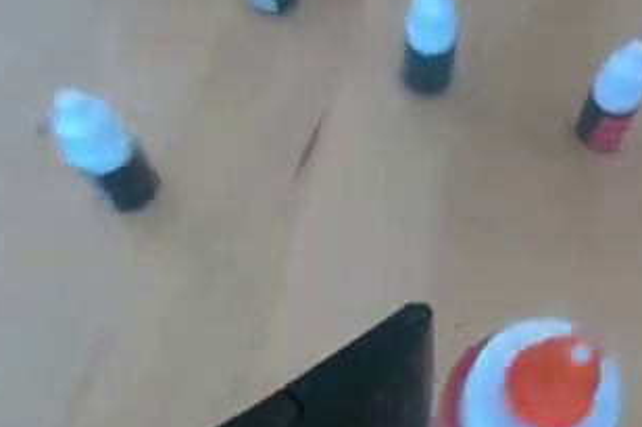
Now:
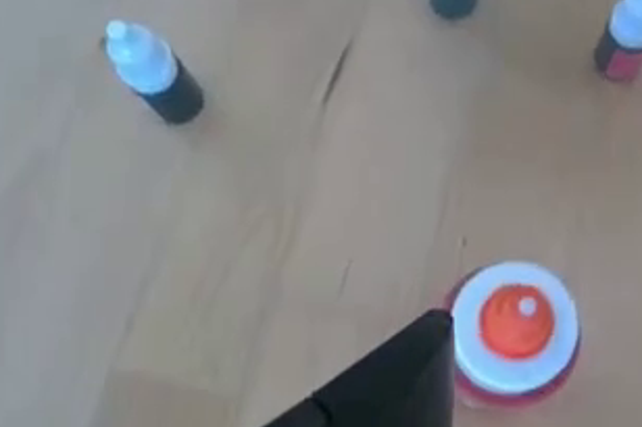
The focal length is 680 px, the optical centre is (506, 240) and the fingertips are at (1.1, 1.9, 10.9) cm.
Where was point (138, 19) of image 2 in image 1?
[90, 92]
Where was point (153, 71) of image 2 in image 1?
[106, 148]
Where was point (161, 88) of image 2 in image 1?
[115, 167]
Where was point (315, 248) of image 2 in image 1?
[289, 335]
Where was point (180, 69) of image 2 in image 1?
[135, 148]
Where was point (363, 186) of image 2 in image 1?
[340, 266]
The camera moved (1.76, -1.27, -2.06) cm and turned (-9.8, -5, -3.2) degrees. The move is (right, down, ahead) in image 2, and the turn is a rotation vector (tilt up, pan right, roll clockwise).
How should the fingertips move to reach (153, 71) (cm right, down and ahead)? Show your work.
In image 1: (106, 148)
Lens distortion: small
Corrected for the turn = (106, 148) rotated by (9.8, 5, 3.2) degrees = (177, 12)
Disparity in y = 12 - 71 = -59 px
Pixels from centre = 12 - 240 = -228 px
Depth = (focal length * move down - pixels from centre * move ahead) / disparity = (680 * (-1.27) - (-228) * (-2.06)) / (-59) = (-863.6 - 469.68) / (-59) = -1333.28 / (-59) = 22.6 cm
Right of the camera: about -11.9 cm
Down from the camera: about -5.7 cm
From the fingertips = (right, down, depth) - fingertips = (-11.9, -5.7, 22.6) - (1.1, 1.9, 10.9) = (-13.0, -7.6, 11.7) cm
Would closing now pinch that exact spot? no
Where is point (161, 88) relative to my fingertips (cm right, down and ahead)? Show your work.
In image 1: (115, 167)
Lens distortion: small
Corrected for the turn = (115, 167) rotated by (9.8, 5, 3.2) degrees = (186, 32)
Disparity in y = 32 - 88 = -56 px
Pixels from centre = 32 - 240 = -208 px
Depth = (focal length * move down - pixels from centre * move ahead) / disparity = (680 * (-1.27) - (-208) * (-2.06)) / (-56) = (-863.6 - 428.48) / (-56) = -1292.08 / (-56) = 23.1 cm
Right of the camera = (x - centre x) * depth / focal length = (161 - 506) * 23.1 / 680 = -11.7 cm
Down from the camera = (y - centre y) * depth / focal length = (88 - 240) * 23.1 / 680 = -5.2 cm
From the fingertips = (right, down, depth) - fingertips = (-11.7, -5.2, 23.1) - (1.1, 1.9, 10.9) = (-12.8, -7.1, 12.2) cm
Would closing now pinch that exact spot? no
